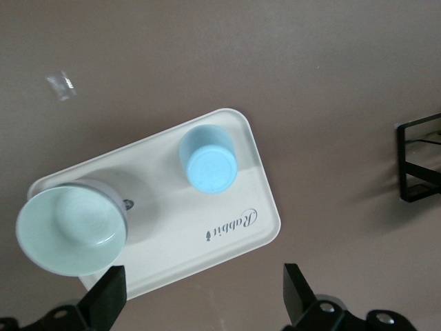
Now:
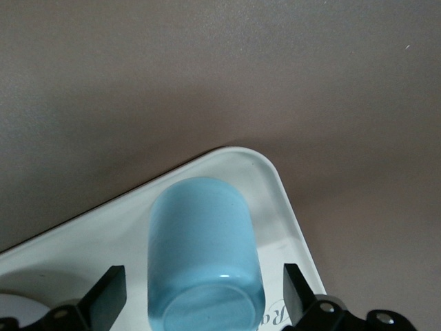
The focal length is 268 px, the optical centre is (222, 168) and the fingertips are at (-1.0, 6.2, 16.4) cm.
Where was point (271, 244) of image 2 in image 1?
[244, 170]
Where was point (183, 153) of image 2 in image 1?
[201, 109]
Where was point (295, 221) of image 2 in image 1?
[258, 156]
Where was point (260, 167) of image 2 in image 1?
[240, 121]
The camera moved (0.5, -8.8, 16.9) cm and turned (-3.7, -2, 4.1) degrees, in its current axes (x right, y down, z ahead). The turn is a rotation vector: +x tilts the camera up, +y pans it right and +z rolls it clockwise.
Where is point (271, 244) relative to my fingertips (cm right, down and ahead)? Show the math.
Same point in image 1: (244, 170)
Lens distortion: small
Without the rotation = (244, 170) rotated by (3.7, 2, -4.1) degrees = (253, 151)
Parallax in y = 151 - 244 = -93 px
Pixels from centre = 151 - 168 = -17 px
Depth = (focal length · move down - pixels from centre · move ahead) / parallax = (268 · (-8.8) - (-17) · 16.9) / (-93) = (-2358.4 - (-287.3)) / (-93) = -2071.1 / (-93) = 22.3 cm
Right of the camera = (x - centre x) · depth / focal length = (271 - 222) · 22.3 / 268 = 4.1 cm
Down from the camera = (y - centre y) · depth / focal length = (244 - 168) · 22.3 / 268 = 6.3 cm
From the fingertips = (right, down, depth) - fingertips = (4.1, 6.3, 22.3) - (-1.0, 6.2, 16.4) = (5.1, 0.1, 5.9) cm
Would closing now pinch that exact spot? no
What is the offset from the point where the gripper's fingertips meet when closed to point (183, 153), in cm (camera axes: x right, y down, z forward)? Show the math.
Same point in image 1: (201, 109)
Lens distortion: small
Without the rotation = (201, 109) rotated by (3.7, 2, -4.1) degrees = (205, 92)
Parallax in y = 92 - 153 = -61 px
Pixels from centre = 92 - 168 = -76 px
Depth = (focal length · move down - pixels from centre · move ahead) / parallax = (268 · (-8.8) - (-76) · 16.9) / (-61) = (-2358.4 - (-1284.4)) / (-61) = -1074 / (-61) = 17.6 cm
Right of the camera = (x - centre x) · depth / focal length = (183 - 222) · 17.6 / 268 = -2.6 cm
Down from the camera = (y - centre y) · depth / focal length = (153 - 168) · 17.6 / 268 = -1.0 cm
From the fingertips = (right, down, depth) - fingertips = (-2.6, -1.0, 17.6) - (-1.0, 6.2, 16.4) = (-1.6, -7.2, 1.2) cm
Would closing now pinch that exact spot? no
